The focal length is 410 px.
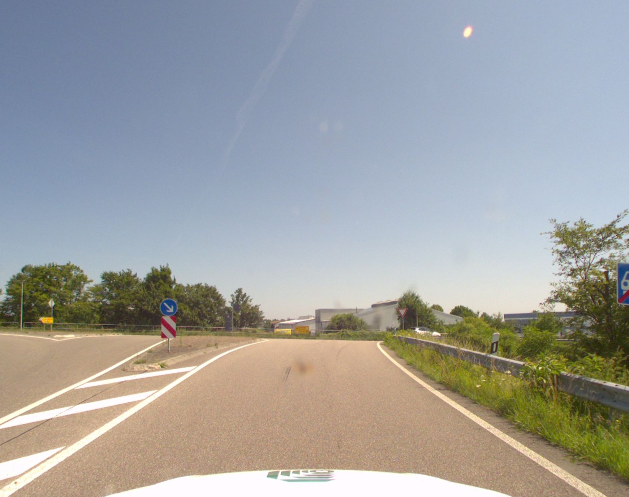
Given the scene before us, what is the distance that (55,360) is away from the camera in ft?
41.8

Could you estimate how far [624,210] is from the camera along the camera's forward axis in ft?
45.6

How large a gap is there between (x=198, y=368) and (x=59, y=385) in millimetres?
3404

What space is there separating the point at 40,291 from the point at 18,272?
3898 mm

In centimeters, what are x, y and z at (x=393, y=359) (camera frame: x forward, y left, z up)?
(1503, -290, -407)

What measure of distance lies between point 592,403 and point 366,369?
254 inches

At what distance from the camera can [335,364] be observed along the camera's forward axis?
1247 centimetres

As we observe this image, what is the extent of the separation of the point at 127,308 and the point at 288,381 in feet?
157

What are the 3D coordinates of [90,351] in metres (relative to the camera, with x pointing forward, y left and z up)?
(15.55, 8.91, -4.03)

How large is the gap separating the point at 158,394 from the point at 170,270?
50.0 metres

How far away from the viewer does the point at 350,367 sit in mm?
11861

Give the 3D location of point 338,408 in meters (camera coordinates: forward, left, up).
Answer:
(6.50, -0.38, -2.58)

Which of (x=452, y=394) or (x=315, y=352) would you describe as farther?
(x=315, y=352)

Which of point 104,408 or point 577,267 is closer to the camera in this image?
point 104,408

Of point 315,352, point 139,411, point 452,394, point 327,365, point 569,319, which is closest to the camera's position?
point 139,411

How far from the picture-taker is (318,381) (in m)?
9.03

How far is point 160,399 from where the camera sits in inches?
270

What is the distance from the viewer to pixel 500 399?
22.0ft

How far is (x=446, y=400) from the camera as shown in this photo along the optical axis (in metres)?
7.33

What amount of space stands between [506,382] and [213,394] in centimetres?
519

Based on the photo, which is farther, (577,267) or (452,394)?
(577,267)

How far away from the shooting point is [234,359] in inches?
511

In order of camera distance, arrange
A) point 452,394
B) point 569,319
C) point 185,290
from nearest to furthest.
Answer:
point 452,394 → point 569,319 → point 185,290
